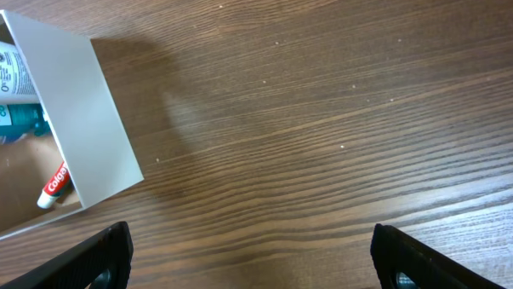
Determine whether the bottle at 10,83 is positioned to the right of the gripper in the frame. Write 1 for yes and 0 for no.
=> 0
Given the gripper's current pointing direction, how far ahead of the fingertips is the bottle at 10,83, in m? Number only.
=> 0.16
